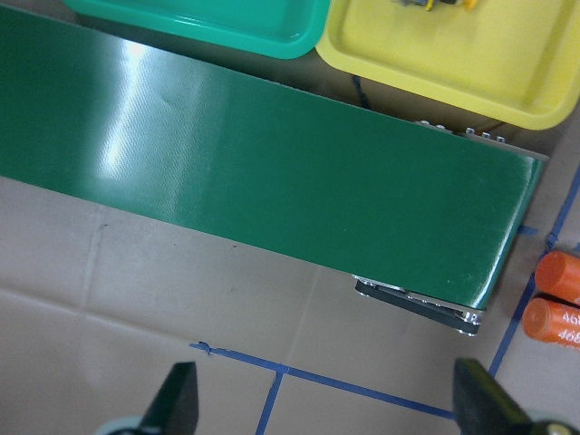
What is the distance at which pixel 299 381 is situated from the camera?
1.651ft

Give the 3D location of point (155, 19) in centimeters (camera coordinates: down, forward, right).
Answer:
(-18.4, 39.4, -13.2)

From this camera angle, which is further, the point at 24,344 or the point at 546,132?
the point at 24,344

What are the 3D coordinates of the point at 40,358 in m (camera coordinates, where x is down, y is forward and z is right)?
(0.176, 0.508, -0.311)

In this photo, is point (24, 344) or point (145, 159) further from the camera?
point (24, 344)

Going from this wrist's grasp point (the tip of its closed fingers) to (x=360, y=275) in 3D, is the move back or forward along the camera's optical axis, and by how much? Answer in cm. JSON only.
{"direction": "forward", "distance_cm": 23.9}

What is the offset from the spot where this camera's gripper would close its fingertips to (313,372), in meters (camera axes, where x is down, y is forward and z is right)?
(0.128, 0.341, 0.010)

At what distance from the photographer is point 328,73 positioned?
42.8 cm

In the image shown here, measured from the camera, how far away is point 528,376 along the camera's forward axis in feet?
1.62

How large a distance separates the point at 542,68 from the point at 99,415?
0.64 meters

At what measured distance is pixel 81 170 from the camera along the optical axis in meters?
0.39

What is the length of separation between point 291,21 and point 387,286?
281mm

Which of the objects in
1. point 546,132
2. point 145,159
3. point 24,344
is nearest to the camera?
point 145,159

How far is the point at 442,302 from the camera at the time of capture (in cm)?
40.5

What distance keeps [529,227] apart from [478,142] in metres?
0.15

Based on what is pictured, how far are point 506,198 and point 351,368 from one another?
26.2cm

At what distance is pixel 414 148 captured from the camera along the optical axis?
372 mm

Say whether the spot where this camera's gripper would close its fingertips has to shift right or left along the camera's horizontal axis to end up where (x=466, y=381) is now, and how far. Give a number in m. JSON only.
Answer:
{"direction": "right", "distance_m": 0.044}

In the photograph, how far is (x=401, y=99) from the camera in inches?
16.99

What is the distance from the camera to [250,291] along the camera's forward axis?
481 mm

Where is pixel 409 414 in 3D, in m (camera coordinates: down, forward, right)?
(0.243, 0.508, 0.138)

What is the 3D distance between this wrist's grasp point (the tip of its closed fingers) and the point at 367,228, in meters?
0.24

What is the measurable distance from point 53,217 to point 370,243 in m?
0.35

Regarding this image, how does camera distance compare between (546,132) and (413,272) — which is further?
(546,132)

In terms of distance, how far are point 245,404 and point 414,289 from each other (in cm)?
26.3

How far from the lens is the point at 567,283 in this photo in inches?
16.79

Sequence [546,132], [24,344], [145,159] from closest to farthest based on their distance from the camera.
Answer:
[145,159] < [546,132] < [24,344]
